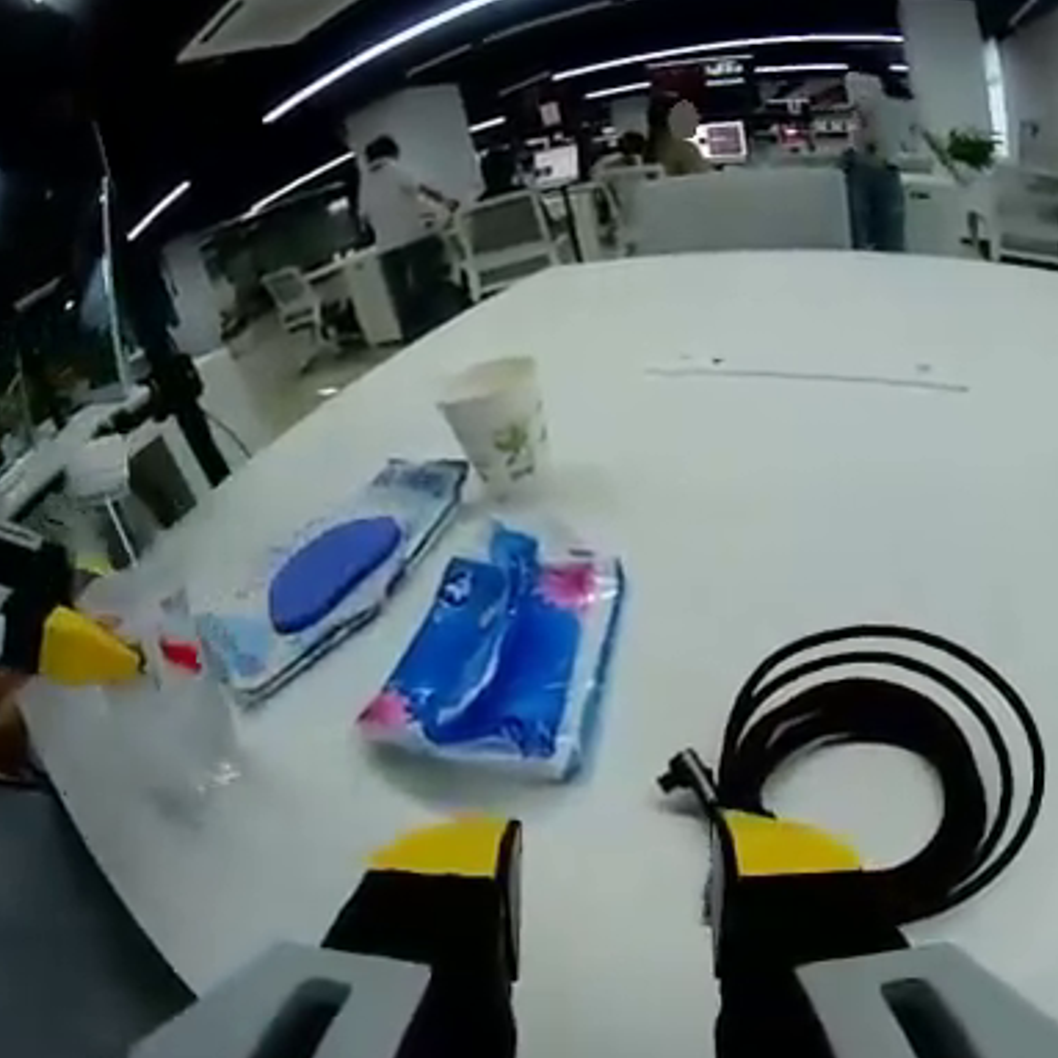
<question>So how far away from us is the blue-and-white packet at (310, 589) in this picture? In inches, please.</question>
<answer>~13.5in</answer>
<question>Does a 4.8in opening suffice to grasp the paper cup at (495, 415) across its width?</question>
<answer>yep</answer>
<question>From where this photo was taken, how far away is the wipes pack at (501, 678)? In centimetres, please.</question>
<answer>~24.5cm</answer>
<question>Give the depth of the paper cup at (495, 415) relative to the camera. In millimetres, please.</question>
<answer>~356mm</answer>
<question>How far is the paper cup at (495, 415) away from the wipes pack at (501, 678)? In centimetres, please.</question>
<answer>~18.1cm</answer>
